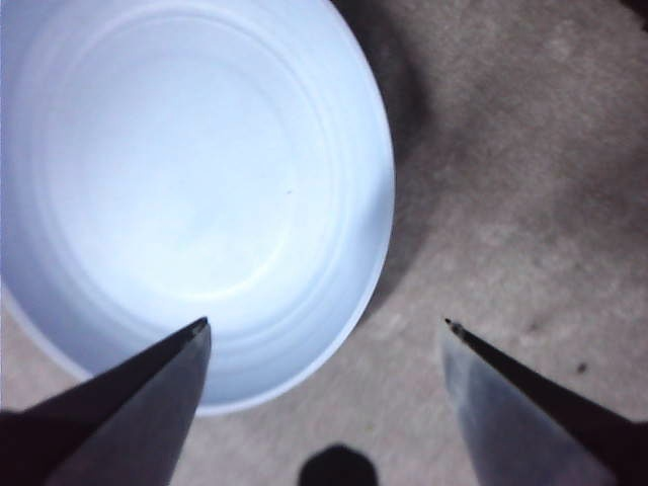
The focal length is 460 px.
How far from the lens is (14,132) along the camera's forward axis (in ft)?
0.690

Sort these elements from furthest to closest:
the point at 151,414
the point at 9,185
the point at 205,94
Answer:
the point at 9,185 > the point at 205,94 > the point at 151,414

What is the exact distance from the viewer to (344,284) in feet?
0.613

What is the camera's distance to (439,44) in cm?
17.2

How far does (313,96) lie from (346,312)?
3.40 inches

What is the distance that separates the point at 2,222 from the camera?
0.220 meters

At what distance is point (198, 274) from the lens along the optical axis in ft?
0.712

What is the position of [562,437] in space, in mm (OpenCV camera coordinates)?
(40, 34, 79)

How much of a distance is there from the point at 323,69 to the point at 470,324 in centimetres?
11.9

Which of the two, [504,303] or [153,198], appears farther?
[153,198]

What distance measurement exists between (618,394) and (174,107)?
8.65 inches

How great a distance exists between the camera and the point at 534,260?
7.11 inches

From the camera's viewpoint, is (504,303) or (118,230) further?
(118,230)

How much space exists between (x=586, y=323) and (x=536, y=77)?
0.097 metres

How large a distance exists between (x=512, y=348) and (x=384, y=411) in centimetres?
6.5

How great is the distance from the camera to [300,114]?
18.7 centimetres

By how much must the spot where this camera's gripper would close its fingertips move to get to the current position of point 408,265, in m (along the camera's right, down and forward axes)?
(0.033, -0.016, 0.060)

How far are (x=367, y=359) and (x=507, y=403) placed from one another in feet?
0.381

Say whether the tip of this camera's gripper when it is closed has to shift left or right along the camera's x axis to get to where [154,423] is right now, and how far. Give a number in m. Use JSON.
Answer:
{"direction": "left", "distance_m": 0.037}

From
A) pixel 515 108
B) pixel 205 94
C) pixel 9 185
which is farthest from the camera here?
pixel 9 185

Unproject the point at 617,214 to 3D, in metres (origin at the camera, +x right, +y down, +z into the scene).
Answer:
(0.105, -0.010, 0.170)

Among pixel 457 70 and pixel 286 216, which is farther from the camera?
pixel 286 216

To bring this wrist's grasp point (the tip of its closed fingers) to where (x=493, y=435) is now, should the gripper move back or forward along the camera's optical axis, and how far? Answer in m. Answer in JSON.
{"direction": "back", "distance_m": 0.031}

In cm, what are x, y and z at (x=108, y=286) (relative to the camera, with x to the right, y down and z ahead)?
(-11.1, 2.2, 22.9)

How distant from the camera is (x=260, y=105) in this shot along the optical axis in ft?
0.625

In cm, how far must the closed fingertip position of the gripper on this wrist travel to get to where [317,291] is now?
6.5

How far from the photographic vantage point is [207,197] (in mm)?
206
